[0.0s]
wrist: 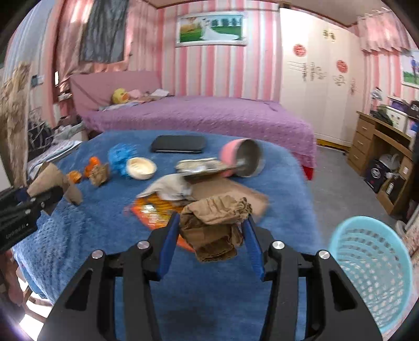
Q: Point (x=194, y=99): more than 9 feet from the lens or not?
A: no
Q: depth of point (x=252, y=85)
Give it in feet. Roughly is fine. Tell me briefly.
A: Roughly 8 feet from the viewpoint.
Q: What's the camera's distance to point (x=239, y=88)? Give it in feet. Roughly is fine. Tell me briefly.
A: 8 feet.
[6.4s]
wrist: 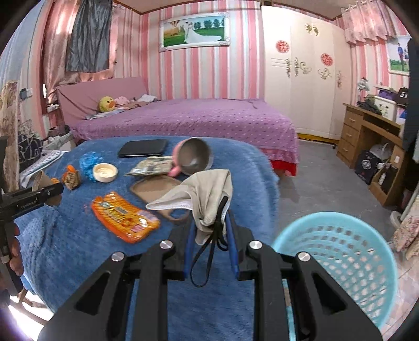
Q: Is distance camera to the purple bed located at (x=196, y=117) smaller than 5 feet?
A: yes
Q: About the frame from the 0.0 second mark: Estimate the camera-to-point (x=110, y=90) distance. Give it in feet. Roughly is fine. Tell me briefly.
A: 5 feet from the camera.
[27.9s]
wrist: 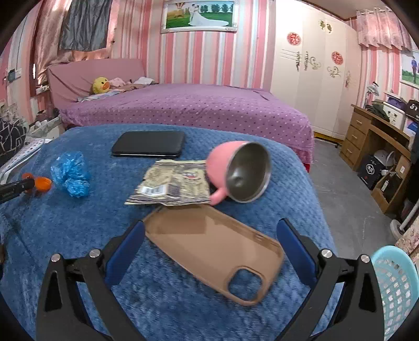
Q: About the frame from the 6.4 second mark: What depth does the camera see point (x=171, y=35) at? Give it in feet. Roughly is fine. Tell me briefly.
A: 7 feet from the camera.
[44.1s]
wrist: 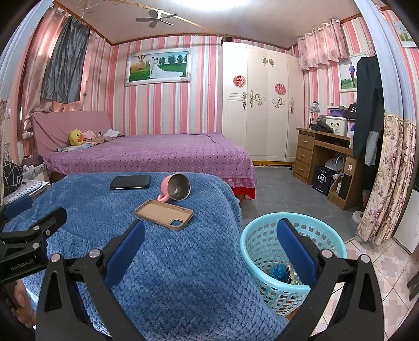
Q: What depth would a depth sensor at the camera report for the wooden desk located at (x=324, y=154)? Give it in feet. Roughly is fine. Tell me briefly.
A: It's roughly 6 feet from the lens.
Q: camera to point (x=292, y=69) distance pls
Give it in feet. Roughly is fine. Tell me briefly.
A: 7 feet from the camera.
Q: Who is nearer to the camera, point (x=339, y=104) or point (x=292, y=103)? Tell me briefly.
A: I'd say point (x=339, y=104).
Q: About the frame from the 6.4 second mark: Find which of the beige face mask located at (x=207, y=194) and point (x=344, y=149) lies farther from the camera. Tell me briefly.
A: Point (x=344, y=149) is farther.
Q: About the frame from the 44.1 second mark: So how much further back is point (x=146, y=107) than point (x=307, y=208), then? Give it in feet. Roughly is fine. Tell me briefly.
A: by 5 feet
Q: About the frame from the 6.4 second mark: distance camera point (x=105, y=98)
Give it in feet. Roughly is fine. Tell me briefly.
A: That's 5 feet.
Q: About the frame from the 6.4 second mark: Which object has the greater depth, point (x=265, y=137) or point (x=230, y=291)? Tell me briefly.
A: Point (x=265, y=137) lies farther out.
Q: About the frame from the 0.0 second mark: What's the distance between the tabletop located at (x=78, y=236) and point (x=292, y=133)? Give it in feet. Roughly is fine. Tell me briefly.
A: My estimate is 4 feet.
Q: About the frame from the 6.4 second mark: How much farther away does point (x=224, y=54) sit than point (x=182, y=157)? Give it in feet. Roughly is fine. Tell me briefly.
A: Something like 6 feet.
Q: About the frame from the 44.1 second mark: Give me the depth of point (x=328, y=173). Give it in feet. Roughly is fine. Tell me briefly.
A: Depth: 5 feet.
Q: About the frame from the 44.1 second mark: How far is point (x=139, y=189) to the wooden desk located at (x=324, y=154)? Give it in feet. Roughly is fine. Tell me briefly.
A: Roughly 7 feet in a straight line.
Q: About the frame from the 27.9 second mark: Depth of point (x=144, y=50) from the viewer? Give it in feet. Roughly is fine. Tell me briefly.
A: Somewhere near 7 feet.
